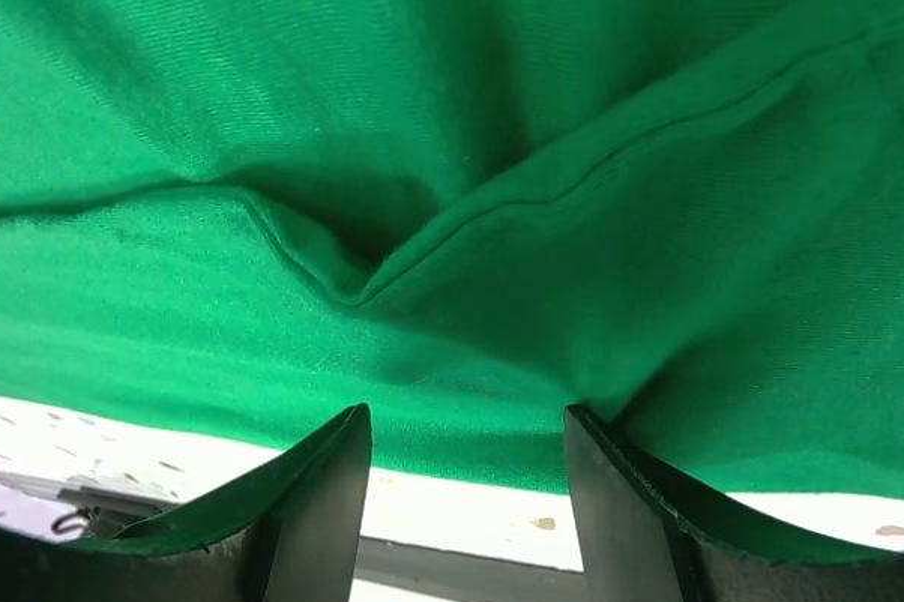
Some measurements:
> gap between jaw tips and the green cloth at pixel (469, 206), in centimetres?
roughly 6.4 cm
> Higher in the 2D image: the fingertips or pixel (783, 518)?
the fingertips
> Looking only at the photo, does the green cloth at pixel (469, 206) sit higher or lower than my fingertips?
higher
